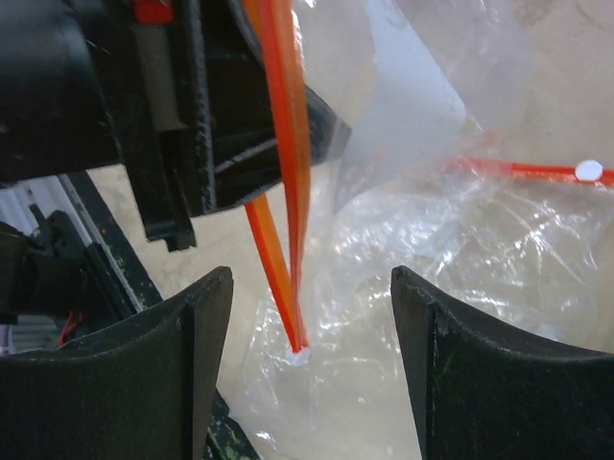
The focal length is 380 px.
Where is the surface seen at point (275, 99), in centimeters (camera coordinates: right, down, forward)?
(-1.1, -3.8, 10.5)

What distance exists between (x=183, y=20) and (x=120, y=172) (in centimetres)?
41.5

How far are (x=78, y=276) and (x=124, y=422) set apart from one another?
401mm

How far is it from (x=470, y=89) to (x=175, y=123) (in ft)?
1.028

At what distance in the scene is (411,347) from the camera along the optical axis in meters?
0.120

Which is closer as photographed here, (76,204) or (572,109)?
(572,109)

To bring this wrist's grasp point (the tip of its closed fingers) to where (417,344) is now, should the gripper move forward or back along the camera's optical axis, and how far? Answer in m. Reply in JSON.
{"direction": "back", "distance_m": 0.038}

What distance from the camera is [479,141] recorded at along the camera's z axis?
0.327 m

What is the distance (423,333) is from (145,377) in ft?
0.236

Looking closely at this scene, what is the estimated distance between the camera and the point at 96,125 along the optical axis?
0.333 feet

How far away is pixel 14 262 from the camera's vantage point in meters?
0.320

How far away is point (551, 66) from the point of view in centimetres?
32.2

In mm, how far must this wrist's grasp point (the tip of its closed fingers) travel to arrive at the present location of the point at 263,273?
219

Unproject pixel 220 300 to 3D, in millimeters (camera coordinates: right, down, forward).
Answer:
(-32, 22, 130)

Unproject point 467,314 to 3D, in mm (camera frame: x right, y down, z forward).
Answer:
(39, 20, 95)

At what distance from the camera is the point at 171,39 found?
0.290 ft

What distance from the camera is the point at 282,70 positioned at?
0.334ft

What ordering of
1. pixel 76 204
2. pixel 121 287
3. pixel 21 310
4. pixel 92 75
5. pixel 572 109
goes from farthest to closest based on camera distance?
pixel 76 204
pixel 121 287
pixel 21 310
pixel 572 109
pixel 92 75

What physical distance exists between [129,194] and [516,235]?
404 millimetres

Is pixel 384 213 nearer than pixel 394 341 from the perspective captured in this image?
No

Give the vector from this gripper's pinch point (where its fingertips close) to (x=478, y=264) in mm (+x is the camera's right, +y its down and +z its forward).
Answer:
(135, 9, 156)

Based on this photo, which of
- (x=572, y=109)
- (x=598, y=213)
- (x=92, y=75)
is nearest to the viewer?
(x=92, y=75)

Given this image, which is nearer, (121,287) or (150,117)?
(150,117)

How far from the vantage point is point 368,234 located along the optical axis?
0.339m

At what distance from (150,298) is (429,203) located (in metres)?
0.298

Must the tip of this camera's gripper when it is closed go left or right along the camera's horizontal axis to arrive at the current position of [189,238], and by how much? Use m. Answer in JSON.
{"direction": "left", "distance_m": 0.041}

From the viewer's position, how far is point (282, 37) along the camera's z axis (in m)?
0.099
